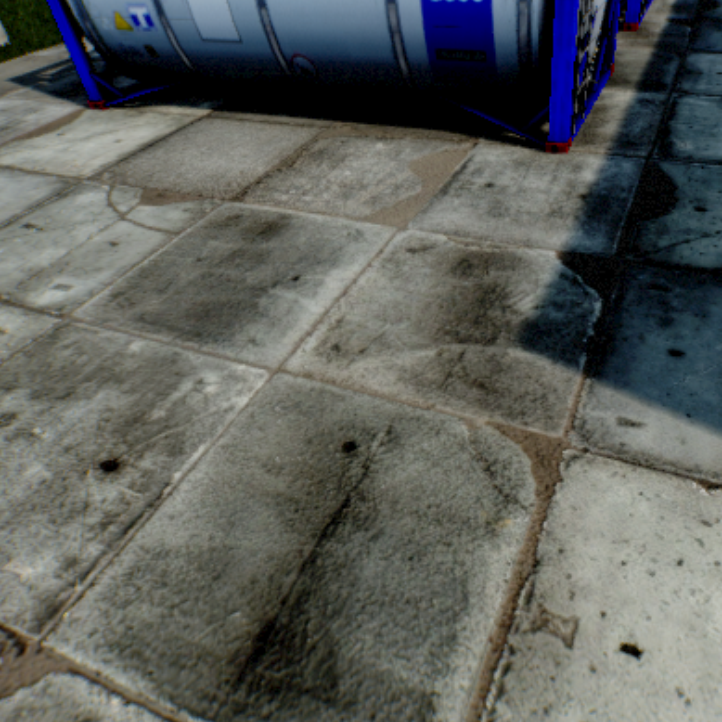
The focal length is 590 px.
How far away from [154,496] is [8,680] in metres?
0.96

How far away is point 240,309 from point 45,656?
8.27ft

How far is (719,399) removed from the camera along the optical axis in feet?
10.8

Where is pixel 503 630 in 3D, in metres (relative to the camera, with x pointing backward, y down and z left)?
(-2.59, 1.17, -0.64)

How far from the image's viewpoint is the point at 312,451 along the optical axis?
3.54m

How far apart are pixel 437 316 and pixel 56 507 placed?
2568 mm

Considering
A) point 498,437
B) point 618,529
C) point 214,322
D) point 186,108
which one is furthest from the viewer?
point 186,108

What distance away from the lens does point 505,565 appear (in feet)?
9.21

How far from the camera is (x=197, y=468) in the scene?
11.8ft

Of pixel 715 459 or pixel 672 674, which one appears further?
pixel 715 459

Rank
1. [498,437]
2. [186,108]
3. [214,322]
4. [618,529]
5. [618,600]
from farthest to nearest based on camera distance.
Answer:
1. [186,108]
2. [214,322]
3. [498,437]
4. [618,529]
5. [618,600]

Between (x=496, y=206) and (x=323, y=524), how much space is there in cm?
348

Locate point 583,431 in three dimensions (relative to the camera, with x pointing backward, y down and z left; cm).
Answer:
(-329, 41, -129)

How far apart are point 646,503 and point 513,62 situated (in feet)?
15.7

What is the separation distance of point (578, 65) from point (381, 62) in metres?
2.19

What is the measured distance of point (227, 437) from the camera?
3745 millimetres

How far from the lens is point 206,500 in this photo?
3.42 meters

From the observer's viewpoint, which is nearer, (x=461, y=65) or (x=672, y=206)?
(x=672, y=206)

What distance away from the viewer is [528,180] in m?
5.67

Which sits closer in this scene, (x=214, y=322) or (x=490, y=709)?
(x=490, y=709)

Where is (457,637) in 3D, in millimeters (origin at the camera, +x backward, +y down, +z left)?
(-2613, 1199, -436)

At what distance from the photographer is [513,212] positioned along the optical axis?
525cm

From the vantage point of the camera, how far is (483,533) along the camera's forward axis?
295cm
